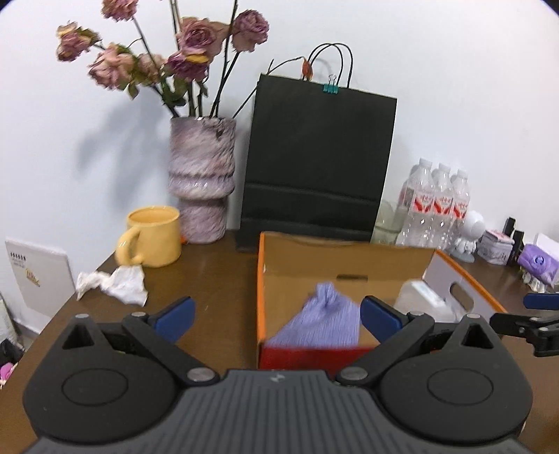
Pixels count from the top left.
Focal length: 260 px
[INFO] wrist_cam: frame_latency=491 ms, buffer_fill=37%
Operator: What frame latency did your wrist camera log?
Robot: The logged frame latency was 491 ms.
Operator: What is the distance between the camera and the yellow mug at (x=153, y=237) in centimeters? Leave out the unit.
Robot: 38.1
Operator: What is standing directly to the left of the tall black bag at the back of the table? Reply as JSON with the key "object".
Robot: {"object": "vase of flowers"}
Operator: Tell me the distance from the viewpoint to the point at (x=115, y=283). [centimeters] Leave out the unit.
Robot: 31.7
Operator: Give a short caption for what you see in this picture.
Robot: Open box on a cluttered table
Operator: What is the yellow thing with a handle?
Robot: A mug
